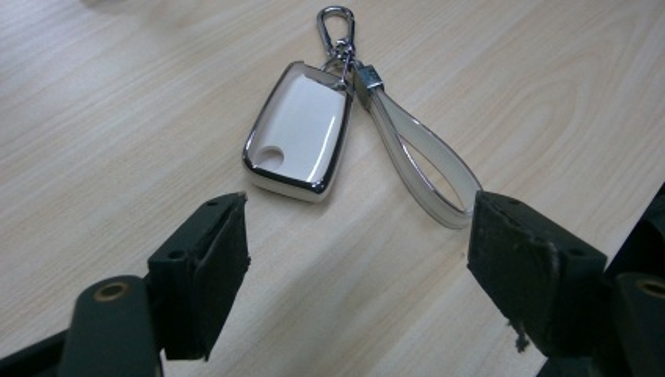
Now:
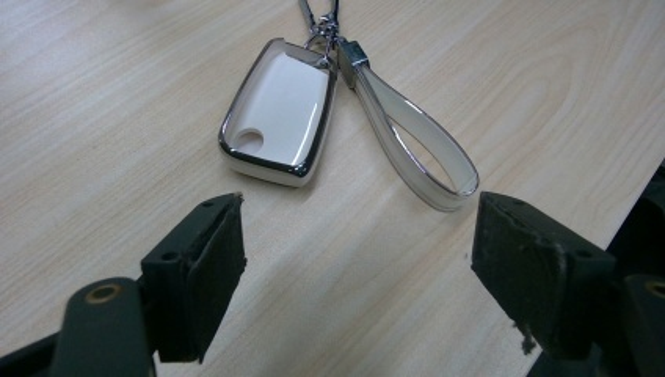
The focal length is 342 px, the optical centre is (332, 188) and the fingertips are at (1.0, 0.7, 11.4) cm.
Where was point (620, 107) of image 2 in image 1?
[622, 132]
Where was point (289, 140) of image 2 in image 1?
[307, 158]
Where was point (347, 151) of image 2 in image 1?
[361, 169]
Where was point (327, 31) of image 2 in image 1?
[344, 55]
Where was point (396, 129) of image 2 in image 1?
[407, 148]
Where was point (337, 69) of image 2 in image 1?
[353, 91]
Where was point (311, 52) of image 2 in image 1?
[328, 74]
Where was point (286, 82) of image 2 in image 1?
[305, 103]
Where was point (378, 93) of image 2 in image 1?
[392, 115]
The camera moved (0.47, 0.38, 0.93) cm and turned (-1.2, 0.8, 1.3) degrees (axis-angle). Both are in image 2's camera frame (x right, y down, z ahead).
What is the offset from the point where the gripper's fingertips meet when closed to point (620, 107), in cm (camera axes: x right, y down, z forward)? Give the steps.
In image 1: (622, 132)
Lens distortion: small
With the camera's turn undone = (622, 132) rotated by (1.2, -0.8, -1.3) degrees = (614, 119)
Disparity in y = 119 - 107 = 12 px
Pixels from centre = 119 - 188 = -69 px
Depth = (focal length * move down - pixels from centre * move ahead) / disparity = (342 * 0.38 - (-69) * 0.93) / 12 = (129.96 - (-64.17)) / 12 = 194.13 / 12 = 16.2 cm
Right of the camera ≈ 13.8 cm
Down from the camera ≈ -3.9 cm
From the fingertips = (right, down, depth) - fingertips = (13.8, -3.9, 16.2) - (1.0, 0.7, 11.4) = (12.8, -4.6, 4.8) cm
Is that point where the fingertips would close? no
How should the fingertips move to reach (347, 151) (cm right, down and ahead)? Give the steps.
In image 1: (361, 169)
Lens distortion: small
With the camera's turn undone = (361, 169) rotated by (1.2, -0.8, -1.3) degrees = (356, 161)
Disparity in y = 161 - 151 = 10 px
Pixels from centre = 161 - 188 = -27 px
Depth = (focal length * move down - pixels from centre * move ahead) / disparity = (342 * 0.38 - (-27) * 0.93) / 10 = (129.96 - (-25.11)) / 10 = 155.07 / 10 = 15.5 cm
Right of the camera = (x - centre x) * depth / focal length = (347 - 332) * 15.5 / 342 = 0.7 cm
Down from the camera = (y - centre y) * depth / focal length = (151 - 188) * 15.5 / 342 = -1.7 cm
From the fingertips = (right, down, depth) - fingertips = (0.7, -1.7, 15.5) - (1.0, 0.7, 11.4) = (-0.3, -2.4, 4.1) cm
Is that point where the fingertips would close? no
